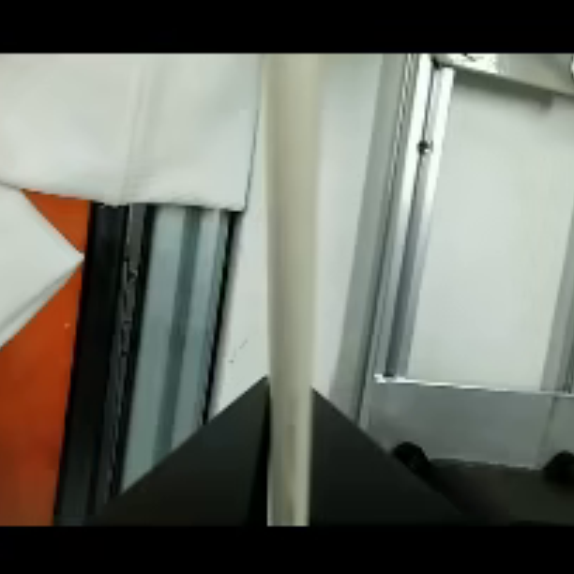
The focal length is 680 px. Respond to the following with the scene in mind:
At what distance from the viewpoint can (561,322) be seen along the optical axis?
40.2cm

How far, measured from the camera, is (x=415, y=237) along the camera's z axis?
0.355 m

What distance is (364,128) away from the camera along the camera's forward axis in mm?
346

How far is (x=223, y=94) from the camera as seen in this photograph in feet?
1.047

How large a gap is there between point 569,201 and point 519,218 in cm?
3.5

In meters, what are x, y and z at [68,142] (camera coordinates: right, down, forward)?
(-0.096, -0.064, 0.295)

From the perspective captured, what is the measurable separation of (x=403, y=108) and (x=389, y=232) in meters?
0.063

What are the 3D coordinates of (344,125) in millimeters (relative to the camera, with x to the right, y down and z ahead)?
(29, -81, 342)

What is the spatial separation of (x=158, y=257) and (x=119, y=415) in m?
0.081

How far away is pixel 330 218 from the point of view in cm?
34.7

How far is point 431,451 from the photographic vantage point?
368 mm

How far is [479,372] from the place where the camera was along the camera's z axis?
38.9 cm

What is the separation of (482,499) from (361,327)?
0.103 metres

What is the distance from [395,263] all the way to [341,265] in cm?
2.8

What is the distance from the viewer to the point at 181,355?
0.336 meters

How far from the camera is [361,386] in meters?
0.359

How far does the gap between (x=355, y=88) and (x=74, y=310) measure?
176mm

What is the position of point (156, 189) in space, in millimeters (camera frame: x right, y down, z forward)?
(-61, -45, 312)
